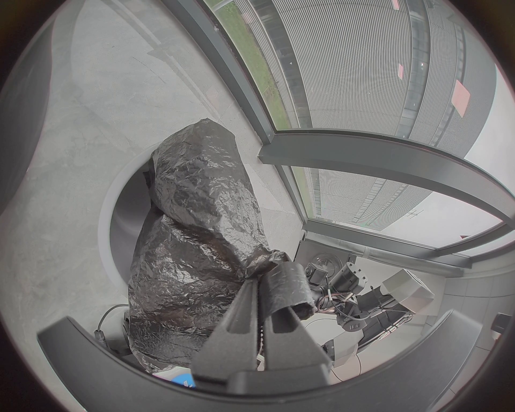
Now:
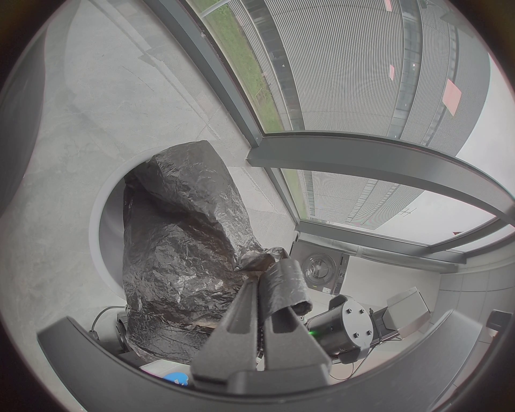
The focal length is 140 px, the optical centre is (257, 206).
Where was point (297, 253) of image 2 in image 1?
[303, 253]
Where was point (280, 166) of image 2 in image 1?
[291, 164]
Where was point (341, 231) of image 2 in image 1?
[348, 232]
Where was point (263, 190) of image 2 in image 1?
[272, 188]
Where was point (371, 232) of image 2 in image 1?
[378, 233]
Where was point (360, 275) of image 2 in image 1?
[366, 276]
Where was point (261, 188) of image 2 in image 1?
[270, 187]
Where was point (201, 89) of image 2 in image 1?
[212, 85]
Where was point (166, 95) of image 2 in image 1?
[178, 90]
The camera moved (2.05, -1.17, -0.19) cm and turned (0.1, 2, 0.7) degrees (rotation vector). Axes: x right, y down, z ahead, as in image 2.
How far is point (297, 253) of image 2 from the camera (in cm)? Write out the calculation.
Same point in image 1: (303, 253)
Lens distortion: small
Without the rotation = (303, 253) rotated by (-0.1, -2, -0.7) degrees = (298, 252)
Shift in x = 298 - 297 = 1 px, too small to triangulate
Depth by eye ~ 196.8 cm
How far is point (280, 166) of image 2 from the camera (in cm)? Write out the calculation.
Same point in image 1: (291, 164)
Lens distortion: small
Without the rotation = (291, 164) rotated by (-0.1, -2, -0.7) degrees = (285, 164)
Shift in x = 285 - 280 = 5 px, too small to triangulate
Depth by eye ~ 62.2 cm
